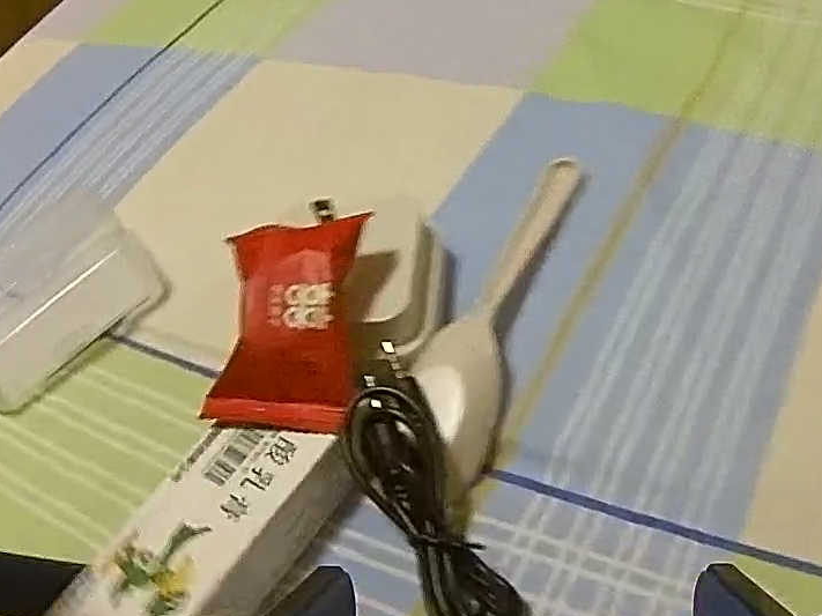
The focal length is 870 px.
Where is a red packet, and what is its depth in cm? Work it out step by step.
Position in the image: (287, 375)
Edges: (274, 427), (294, 227)
Size in the image = √((294 − 274)² + (427 − 227)²) = 201 px
Physical size ≈ 6.1 cm
Depth = focal length × physical size / size in the image = 870 × 6.1 / 201 = 26.4 cm
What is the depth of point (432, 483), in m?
0.237
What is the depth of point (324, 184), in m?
0.344
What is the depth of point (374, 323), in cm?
26.2
